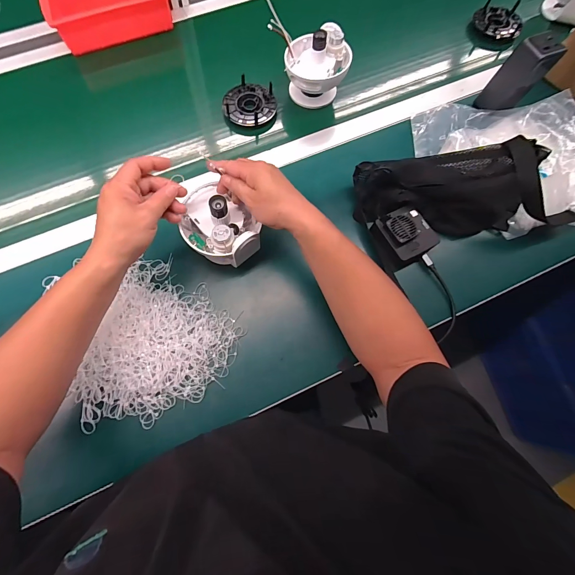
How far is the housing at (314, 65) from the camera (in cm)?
57.4
